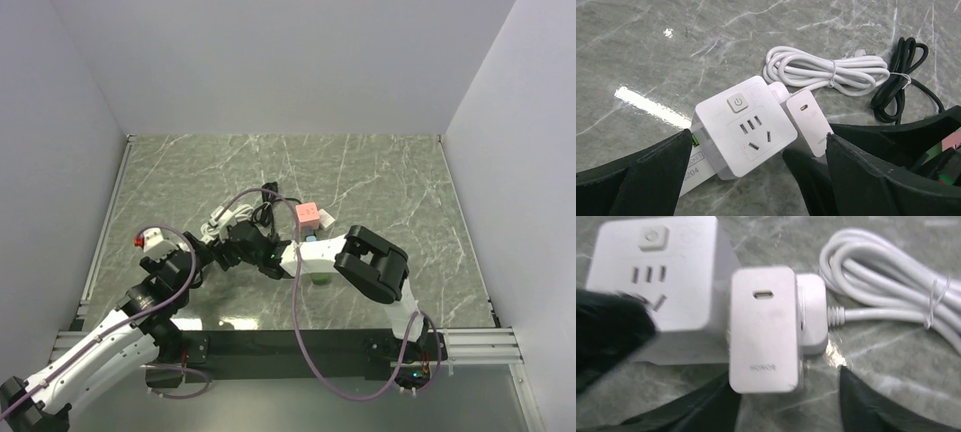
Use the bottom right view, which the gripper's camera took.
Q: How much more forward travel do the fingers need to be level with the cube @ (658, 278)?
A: approx. 1.5 cm
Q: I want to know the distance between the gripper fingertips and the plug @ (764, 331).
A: approx. 4.1 cm
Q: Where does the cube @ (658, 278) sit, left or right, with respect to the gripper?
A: left
